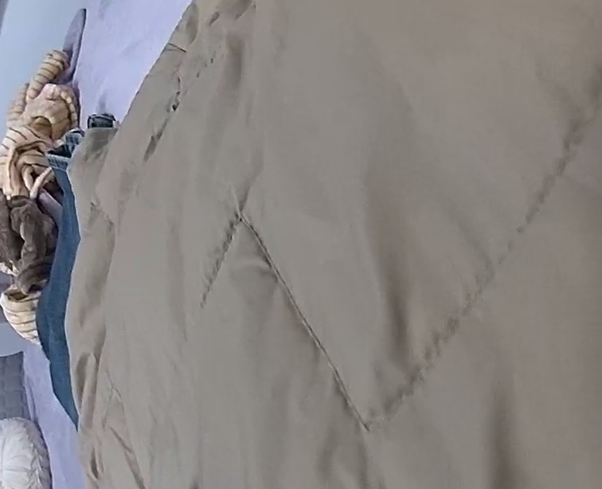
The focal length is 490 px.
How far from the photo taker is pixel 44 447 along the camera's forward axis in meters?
1.220

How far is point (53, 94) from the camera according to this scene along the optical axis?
0.943 meters

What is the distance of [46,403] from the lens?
1.249m

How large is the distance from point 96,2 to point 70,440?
0.914 metres

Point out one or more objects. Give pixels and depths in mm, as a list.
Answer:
- white round cushion [11,479]: 1127 mm

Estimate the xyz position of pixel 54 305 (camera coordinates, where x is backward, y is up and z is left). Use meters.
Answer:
(-0.654, -0.070, 0.360)

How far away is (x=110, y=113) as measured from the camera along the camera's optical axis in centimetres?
59.2

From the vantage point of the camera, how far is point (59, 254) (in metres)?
0.651

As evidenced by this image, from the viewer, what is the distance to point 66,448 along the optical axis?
2.654 ft

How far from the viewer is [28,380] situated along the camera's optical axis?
5.018 ft

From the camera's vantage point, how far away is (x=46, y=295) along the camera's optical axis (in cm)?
67.1

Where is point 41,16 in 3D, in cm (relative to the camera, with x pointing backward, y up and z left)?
(-142.4, 84.3, 91.4)

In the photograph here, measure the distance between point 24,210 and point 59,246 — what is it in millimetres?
127
